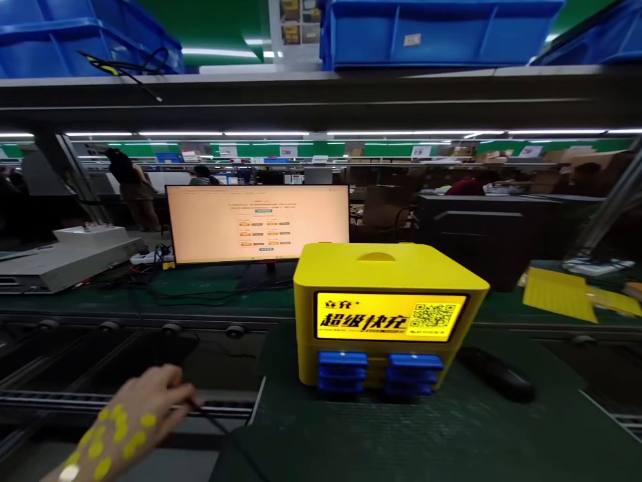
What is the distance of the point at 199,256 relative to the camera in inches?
25.39

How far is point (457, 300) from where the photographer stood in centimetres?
26.0

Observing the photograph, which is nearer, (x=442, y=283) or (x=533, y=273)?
(x=442, y=283)

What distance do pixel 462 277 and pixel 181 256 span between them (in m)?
0.706

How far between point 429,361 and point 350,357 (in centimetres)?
11.1

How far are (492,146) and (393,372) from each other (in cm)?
462.8

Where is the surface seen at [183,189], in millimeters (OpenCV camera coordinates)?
(-396, -195, 599)

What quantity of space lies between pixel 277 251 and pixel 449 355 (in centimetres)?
51.2

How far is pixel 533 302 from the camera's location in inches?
25.50

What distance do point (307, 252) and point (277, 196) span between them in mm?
369

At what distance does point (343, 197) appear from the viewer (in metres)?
0.672

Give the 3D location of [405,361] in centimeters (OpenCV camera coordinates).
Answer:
(11.8, 22.5, 30.2)

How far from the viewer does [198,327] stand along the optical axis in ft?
1.782

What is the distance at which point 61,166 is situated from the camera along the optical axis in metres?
0.774

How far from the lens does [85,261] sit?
66.7 cm

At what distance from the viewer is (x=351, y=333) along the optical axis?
290mm

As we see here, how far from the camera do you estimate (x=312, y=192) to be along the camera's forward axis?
2.162ft

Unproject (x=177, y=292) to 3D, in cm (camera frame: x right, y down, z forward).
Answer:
(-43.5, 20.4, 62.7)

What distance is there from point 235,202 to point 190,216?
140 mm
